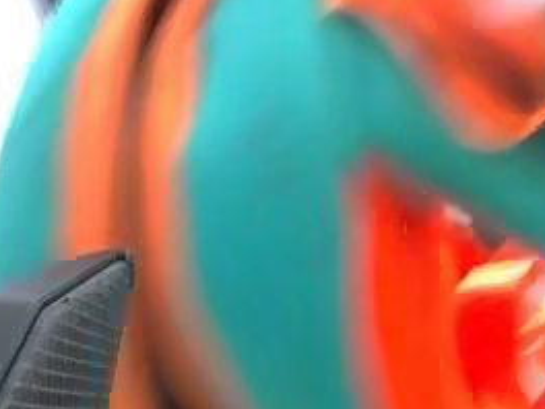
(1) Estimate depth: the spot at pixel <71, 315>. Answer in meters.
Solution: 0.084 meters.
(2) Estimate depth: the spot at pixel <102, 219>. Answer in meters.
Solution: 0.140 meters.
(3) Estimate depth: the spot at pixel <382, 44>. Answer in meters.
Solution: 0.129 meters.
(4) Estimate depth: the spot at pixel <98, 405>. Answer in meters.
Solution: 0.097 meters.
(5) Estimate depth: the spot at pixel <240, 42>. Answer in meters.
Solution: 0.135 meters.
